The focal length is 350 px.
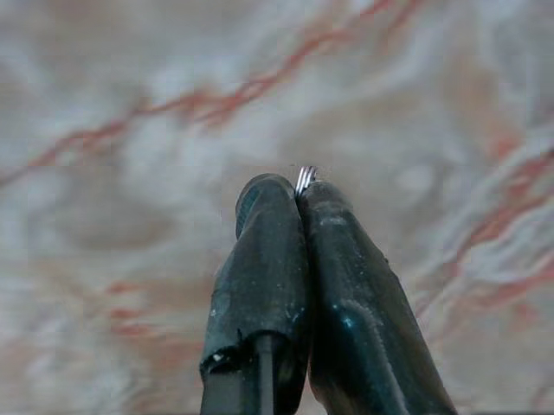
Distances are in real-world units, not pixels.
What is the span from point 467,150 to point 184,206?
18.5cm

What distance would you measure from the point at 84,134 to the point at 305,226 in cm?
15.4

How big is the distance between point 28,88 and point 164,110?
0.06m

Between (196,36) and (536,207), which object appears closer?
(196,36)

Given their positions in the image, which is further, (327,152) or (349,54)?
(327,152)

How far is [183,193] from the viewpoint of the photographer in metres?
0.20

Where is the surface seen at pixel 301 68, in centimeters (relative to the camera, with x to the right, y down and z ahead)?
(1.4, -6.9, 18.0)

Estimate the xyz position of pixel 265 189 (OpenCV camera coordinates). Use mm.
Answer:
(-2, -3, 82)

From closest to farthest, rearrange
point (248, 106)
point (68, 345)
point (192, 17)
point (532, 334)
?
1. point (192, 17)
2. point (248, 106)
3. point (68, 345)
4. point (532, 334)

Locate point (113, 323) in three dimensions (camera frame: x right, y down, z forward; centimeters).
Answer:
(-11.6, 8.9, 24.8)

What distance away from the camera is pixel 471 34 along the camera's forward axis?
18.6cm

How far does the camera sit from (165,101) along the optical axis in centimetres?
17.7

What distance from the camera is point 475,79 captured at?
20.0 centimetres

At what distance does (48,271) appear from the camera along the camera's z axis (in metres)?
0.22

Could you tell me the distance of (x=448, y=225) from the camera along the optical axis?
253 mm

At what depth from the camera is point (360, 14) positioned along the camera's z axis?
17.2 centimetres

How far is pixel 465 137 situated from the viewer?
8.59 inches

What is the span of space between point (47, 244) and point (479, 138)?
10.93 inches

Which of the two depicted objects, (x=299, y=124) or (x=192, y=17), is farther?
(x=299, y=124)

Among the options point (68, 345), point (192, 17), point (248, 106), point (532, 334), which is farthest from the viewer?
point (532, 334)

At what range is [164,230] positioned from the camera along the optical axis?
0.708ft

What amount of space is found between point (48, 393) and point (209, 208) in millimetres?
214

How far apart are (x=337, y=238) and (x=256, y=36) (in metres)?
0.14
